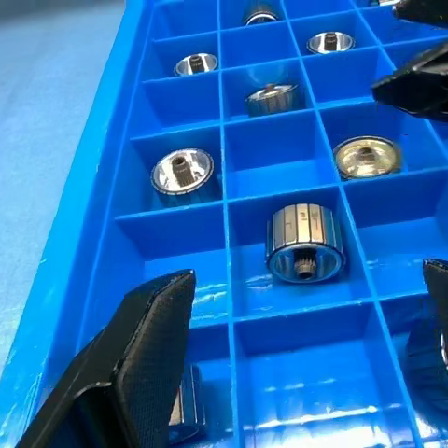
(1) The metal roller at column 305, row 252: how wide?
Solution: Probably around 3.0 cm.
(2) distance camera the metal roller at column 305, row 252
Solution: Somewhere near 15.0 cm.
